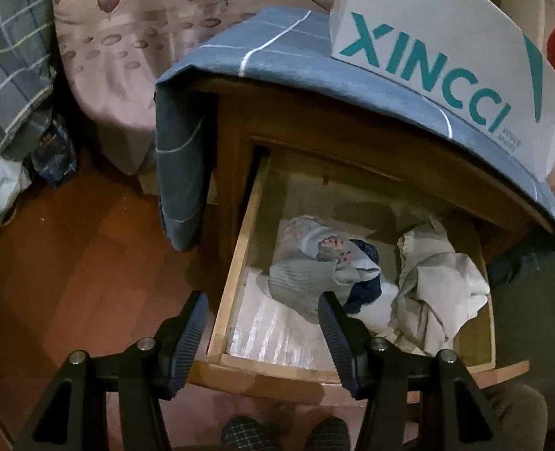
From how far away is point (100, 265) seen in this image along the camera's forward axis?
49.7 centimetres

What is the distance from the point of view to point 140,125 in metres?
0.445

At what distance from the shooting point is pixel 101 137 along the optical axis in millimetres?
561

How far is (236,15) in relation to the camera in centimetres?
37.7

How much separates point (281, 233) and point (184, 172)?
0.507ft

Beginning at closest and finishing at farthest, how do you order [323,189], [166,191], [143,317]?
[166,191]
[323,189]
[143,317]

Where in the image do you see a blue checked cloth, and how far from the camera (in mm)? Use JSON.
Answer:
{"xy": [266, 43], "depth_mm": 145}

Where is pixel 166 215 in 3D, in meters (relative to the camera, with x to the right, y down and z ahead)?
(-0.136, -0.013, 0.284)

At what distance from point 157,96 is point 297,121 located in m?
0.110

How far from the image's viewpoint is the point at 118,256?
52.0 cm

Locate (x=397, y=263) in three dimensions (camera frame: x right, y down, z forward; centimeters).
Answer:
(17.8, 5.6, 33.4)

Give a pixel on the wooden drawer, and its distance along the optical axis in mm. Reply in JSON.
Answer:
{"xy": [232, 273], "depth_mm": 217}

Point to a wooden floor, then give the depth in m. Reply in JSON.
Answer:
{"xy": [85, 253], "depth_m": 0.501}

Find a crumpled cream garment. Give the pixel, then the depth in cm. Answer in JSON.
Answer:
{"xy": [439, 285], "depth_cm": 20.7}

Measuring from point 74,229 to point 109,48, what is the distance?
49.1 centimetres

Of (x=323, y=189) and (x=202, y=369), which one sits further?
(x=323, y=189)

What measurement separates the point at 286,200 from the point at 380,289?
7.10 inches

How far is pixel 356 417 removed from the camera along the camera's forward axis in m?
0.431

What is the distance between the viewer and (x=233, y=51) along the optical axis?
0.121m

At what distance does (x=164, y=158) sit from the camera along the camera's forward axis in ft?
0.622

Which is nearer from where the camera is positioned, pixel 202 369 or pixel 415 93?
pixel 202 369
